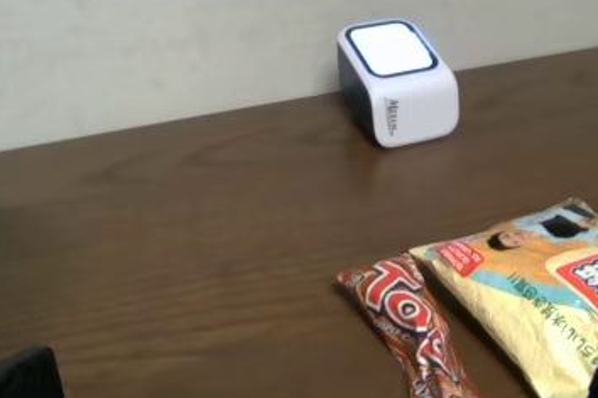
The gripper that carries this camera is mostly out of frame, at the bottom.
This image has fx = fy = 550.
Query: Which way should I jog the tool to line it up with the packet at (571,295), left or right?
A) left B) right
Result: B
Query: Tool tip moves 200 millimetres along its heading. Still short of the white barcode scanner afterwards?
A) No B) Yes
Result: B
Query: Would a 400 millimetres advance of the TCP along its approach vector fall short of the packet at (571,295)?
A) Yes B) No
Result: B
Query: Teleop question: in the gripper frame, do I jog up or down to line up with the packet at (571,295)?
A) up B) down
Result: B
